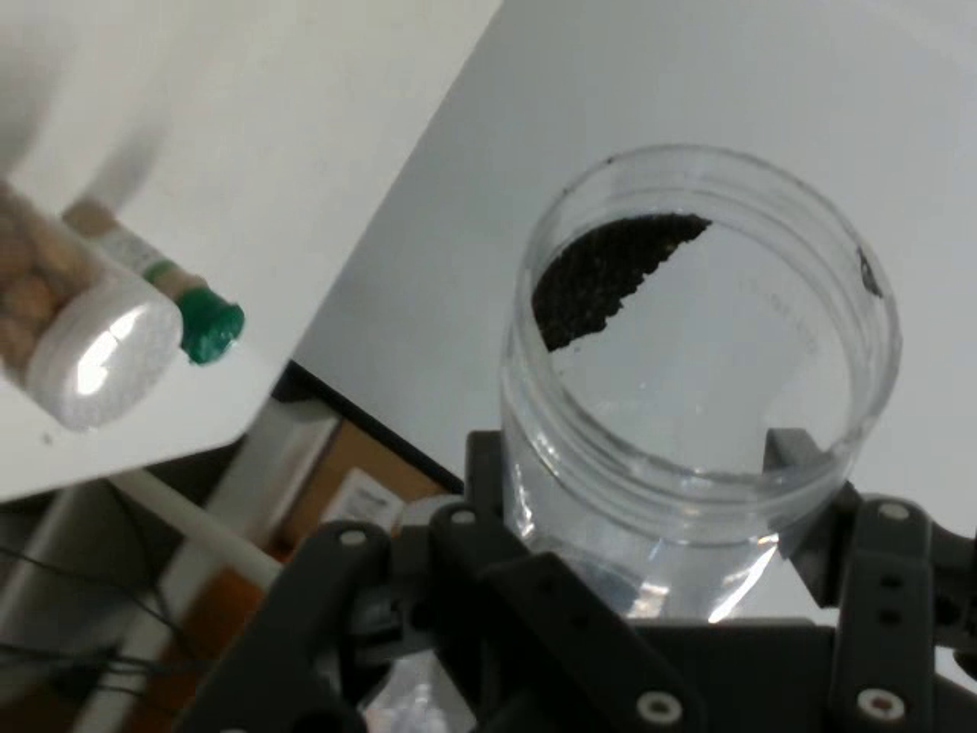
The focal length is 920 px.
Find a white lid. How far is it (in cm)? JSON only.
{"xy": [110, 344], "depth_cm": 36.2}
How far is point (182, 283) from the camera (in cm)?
47.6
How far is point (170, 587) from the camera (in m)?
1.316
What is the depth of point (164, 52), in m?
0.475
